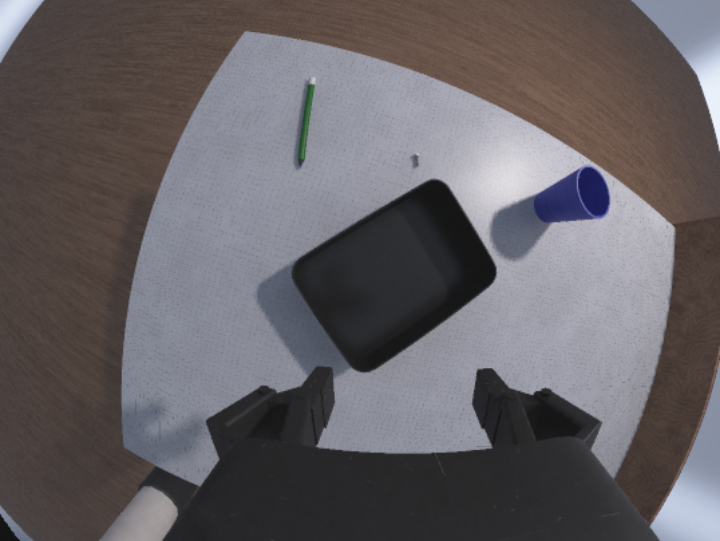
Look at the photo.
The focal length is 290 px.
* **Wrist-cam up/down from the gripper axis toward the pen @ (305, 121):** up
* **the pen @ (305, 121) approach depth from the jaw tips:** 10.2 inches
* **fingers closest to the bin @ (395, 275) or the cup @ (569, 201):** the bin
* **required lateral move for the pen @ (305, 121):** left
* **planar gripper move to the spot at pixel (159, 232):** left by 13.1 inches / up by 2.7 inches
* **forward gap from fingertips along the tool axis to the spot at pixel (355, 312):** 9.3 inches
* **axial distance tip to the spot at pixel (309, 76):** 11.1 inches
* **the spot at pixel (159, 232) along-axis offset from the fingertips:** 7.8 inches
